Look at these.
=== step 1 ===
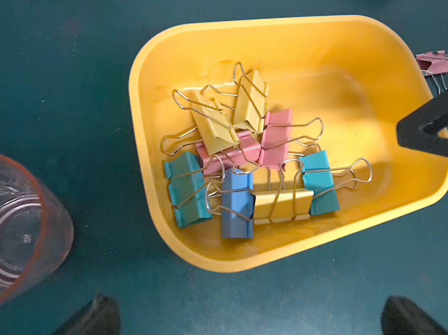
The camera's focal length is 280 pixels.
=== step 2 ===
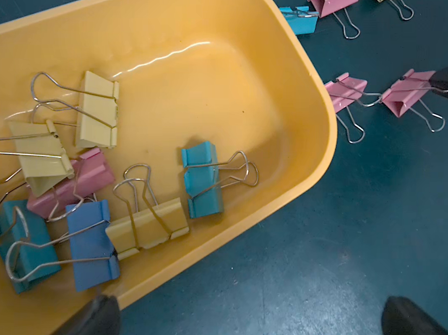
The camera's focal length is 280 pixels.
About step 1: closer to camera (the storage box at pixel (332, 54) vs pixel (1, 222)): Pixel (1, 222)
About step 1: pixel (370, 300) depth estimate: 0.241 meters
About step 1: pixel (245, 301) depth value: 0.226 meters
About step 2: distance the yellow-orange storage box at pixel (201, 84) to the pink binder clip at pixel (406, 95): 0.191 meters
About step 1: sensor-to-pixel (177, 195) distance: 0.225 meters
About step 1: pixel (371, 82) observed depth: 0.274 meters
